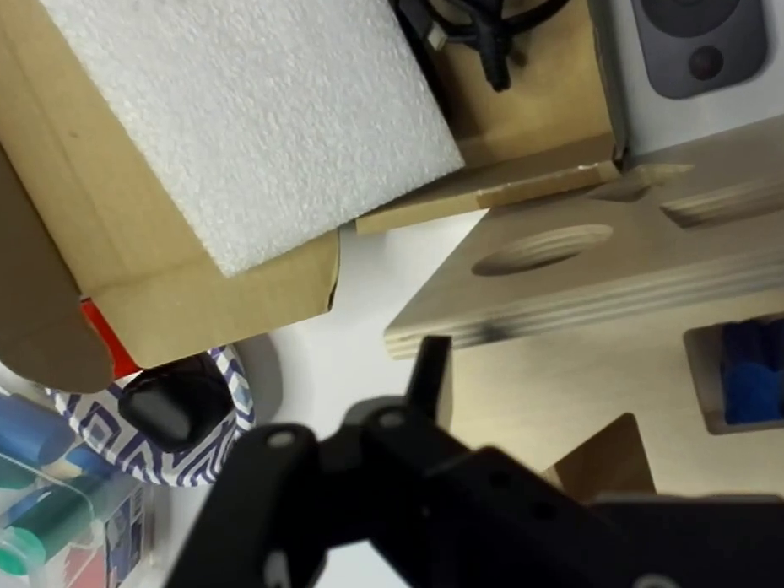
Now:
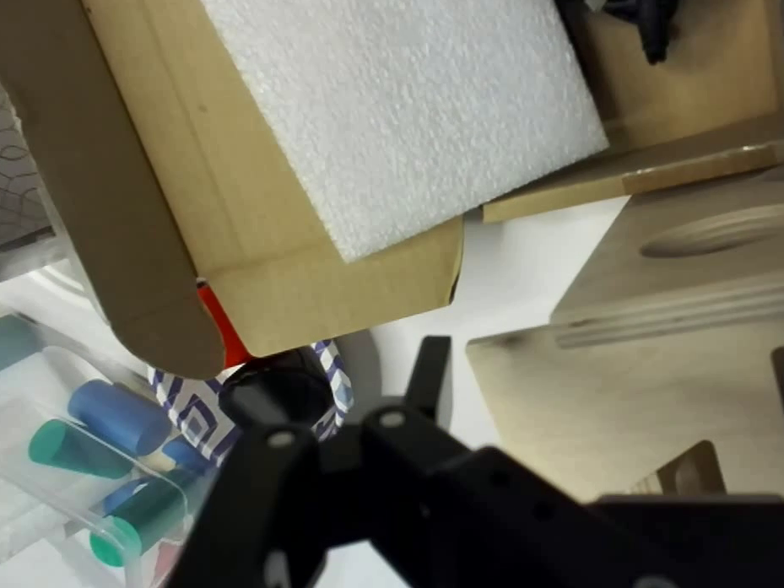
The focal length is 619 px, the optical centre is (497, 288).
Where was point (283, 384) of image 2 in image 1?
[183, 388]
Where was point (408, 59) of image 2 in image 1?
[271, 89]
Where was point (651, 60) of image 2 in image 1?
[496, 88]
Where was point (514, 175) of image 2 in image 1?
[379, 192]
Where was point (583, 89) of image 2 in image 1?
[437, 115]
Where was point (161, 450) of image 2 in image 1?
[65, 457]
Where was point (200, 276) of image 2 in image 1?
[83, 293]
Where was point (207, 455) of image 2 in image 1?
[112, 460]
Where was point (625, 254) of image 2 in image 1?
[462, 270]
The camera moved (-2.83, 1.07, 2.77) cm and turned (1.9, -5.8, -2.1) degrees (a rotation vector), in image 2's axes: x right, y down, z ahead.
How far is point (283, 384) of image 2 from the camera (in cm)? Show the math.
Match in image 1: (183, 388)
Lens distortion: small
Without the rotation = (183, 388) rotated by (-1.9, 5.8, 2.1) degrees = (253, 394)
Parallax in x = 253 − 283 = -30 px
Pixels from centre = 253 − 497 = -244 px
Depth = (focal length × move right − pixels from centre × move ahead) / parallax = (619 × (-2.83) − (-244) × 2.77) / (-30) = (-1751.77 − (-675.88)) / (-30) = -1075.89 / (-30) = 35.9 cm
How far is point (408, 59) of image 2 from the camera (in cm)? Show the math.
Match in image 1: (271, 89)
Lens distortion: small
Without the rotation = (271, 89) rotated by (-1.9, 5.8, 2.1) degrees = (348, 110)
Parallax in x = 348 − 408 = -60 px
Pixels from centre = 348 − 497 = -149 px
Depth = (focal length × move right − pixels from centre × move ahead) / parallax = (619 × (-2.83) − (-149) × 2.77) / (-60) = (-1751.77 − (-412.73)) / (-60) = -1339.04 / (-60) = 22.3 cm
